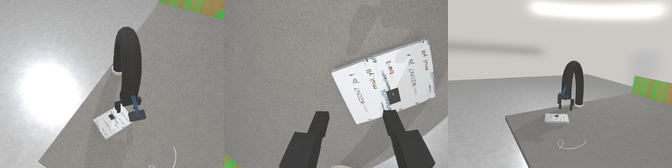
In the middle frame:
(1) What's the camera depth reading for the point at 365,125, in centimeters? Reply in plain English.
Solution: Roughly 26.9 cm from the viewpoint.
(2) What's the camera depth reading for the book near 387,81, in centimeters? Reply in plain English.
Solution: Roughly 20.4 cm from the viewpoint.
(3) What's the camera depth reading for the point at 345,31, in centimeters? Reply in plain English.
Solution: Roughly 19.4 cm from the viewpoint.
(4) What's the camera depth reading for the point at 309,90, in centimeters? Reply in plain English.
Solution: Roughly 25.3 cm from the viewpoint.
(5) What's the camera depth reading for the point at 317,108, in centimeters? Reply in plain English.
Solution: Roughly 26.9 cm from the viewpoint.
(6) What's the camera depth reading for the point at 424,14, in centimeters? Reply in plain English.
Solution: Roughly 15.4 cm from the viewpoint.
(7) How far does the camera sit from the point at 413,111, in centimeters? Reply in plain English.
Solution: About 23.6 cm from the camera.
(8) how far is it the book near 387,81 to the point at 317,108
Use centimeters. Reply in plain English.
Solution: My estimate is 15.7 cm.
